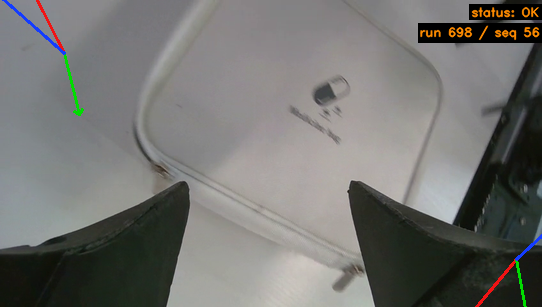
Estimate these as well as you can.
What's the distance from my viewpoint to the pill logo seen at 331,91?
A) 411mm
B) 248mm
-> B
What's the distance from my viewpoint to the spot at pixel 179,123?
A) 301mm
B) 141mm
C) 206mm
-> C
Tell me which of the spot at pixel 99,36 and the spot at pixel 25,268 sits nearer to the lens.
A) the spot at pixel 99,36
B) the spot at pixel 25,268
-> B
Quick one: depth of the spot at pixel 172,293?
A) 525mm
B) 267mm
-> B
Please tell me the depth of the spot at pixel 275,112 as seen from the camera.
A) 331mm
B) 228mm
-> B
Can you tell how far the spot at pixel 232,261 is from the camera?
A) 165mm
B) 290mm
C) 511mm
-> B
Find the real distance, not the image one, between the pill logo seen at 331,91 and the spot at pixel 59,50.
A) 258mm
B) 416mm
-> A
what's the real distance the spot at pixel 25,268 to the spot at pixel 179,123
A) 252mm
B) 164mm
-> B
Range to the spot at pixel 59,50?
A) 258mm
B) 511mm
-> A
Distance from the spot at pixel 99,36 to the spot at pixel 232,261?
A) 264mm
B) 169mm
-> A
